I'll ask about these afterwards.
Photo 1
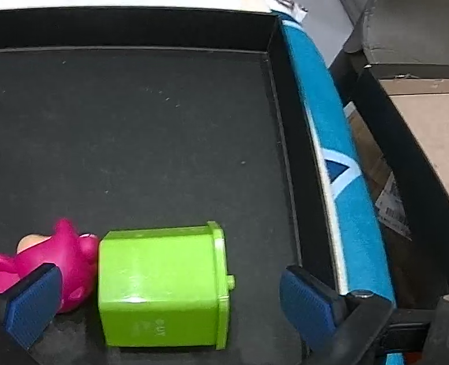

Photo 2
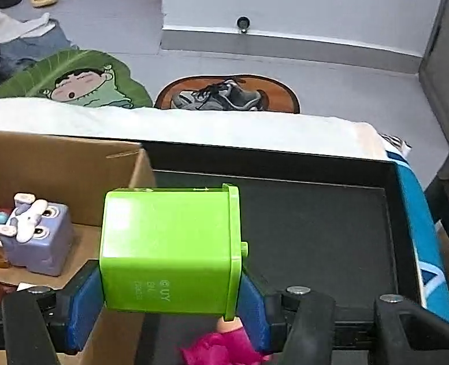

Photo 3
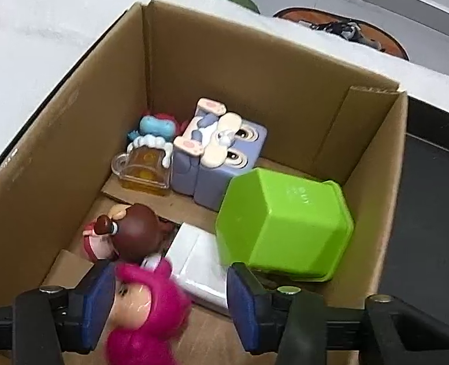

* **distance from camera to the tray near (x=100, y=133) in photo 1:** 10 inches
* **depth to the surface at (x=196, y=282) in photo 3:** 9 inches
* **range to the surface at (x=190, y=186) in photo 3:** 10 inches
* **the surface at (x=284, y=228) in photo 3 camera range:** 8 inches
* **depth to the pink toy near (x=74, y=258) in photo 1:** 7 inches
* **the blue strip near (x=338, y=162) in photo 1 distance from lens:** 10 inches
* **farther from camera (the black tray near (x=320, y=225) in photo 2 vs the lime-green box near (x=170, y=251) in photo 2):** the black tray
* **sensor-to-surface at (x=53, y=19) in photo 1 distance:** 10 inches
